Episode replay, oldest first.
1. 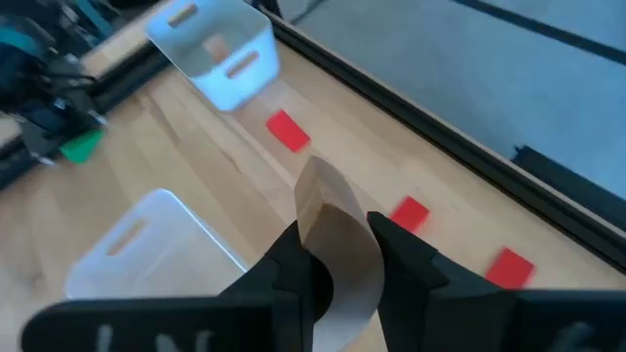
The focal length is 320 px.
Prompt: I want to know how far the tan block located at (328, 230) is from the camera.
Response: 3.1 in

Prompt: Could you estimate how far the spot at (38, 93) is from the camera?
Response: 18.6 in

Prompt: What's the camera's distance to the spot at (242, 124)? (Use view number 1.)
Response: 18.4 in

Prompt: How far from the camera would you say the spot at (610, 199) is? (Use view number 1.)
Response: 23.9 in

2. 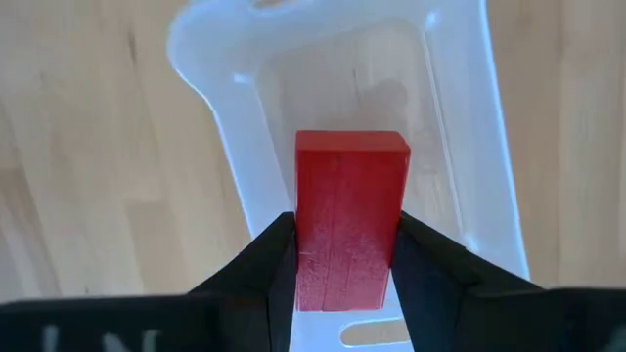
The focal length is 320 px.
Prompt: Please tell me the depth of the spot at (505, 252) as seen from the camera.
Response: 8.5 in

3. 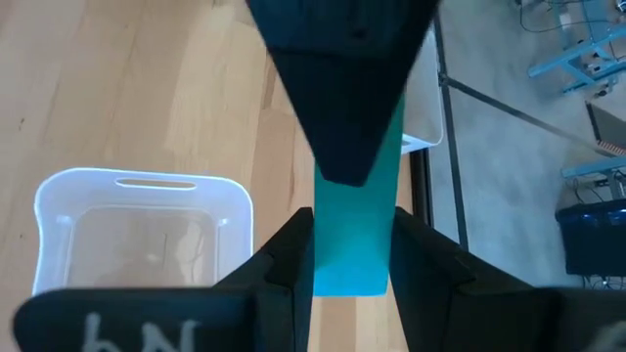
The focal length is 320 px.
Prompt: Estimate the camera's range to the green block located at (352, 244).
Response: 4.0 in

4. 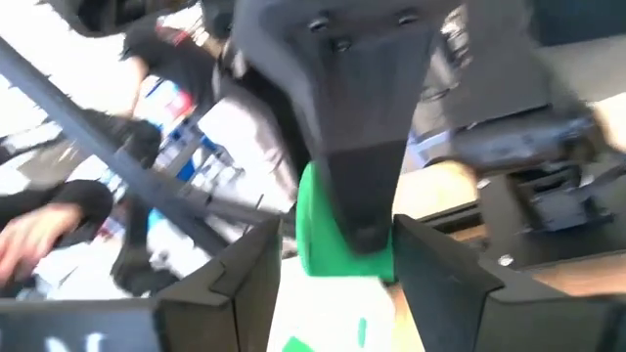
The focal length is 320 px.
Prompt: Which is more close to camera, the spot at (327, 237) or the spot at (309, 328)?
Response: The spot at (327, 237)

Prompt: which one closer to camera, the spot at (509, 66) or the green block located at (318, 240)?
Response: The green block located at (318, 240)

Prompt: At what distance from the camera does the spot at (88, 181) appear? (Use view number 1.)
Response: 19.0 in

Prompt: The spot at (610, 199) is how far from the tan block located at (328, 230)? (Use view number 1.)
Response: 30.7 in

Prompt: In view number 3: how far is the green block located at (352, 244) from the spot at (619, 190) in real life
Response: 138.8 in

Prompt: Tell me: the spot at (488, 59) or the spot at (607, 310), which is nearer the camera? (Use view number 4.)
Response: The spot at (607, 310)

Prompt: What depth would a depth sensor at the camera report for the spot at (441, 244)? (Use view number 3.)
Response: 3.0 in

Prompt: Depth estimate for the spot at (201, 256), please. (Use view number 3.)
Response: 11.9 in

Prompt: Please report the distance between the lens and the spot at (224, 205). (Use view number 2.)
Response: 9.9 in

